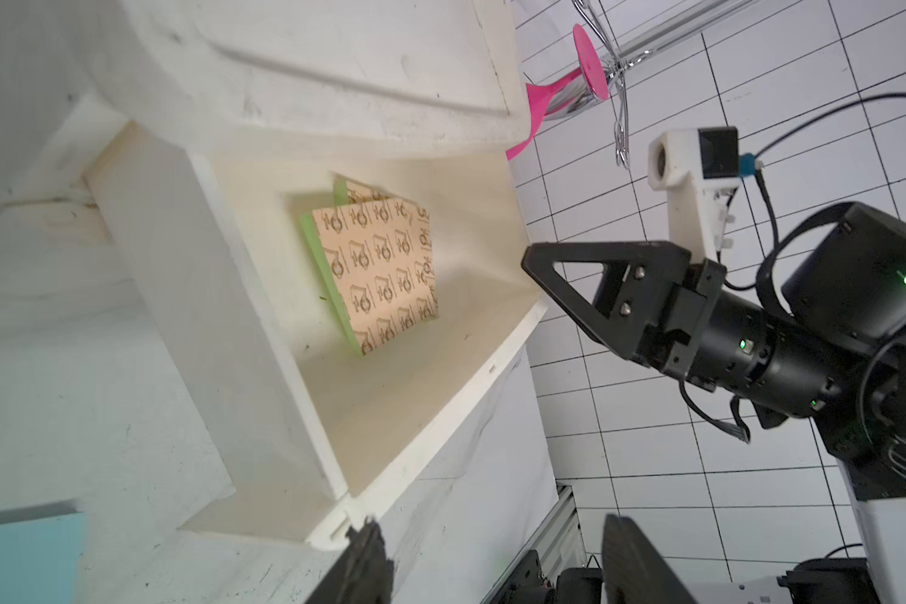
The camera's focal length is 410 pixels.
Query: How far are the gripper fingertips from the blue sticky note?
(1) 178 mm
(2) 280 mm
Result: (2)
